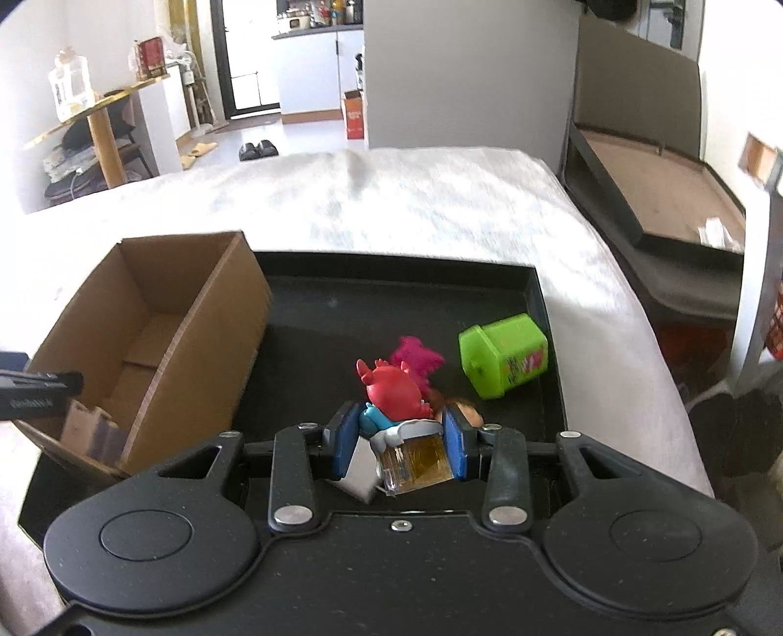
Input: Given the open cardboard box at (162, 318), is the dark framed board at (651, 196) down or up from it in the picture?
Output: Up
Input: Ignoring left and right, is the white charger up or down from the dark framed board at (651, 196) in the picture?
Output: Down
Input: In the robot's view, is the green toy bin at (504, 355) narrower than 30 millimetres?
Output: No
Input: which direction in depth does the dark framed board at (651, 196) travel to get to the green toy bin at (504, 355): farther from the camera or closer to it?
Output: Closer
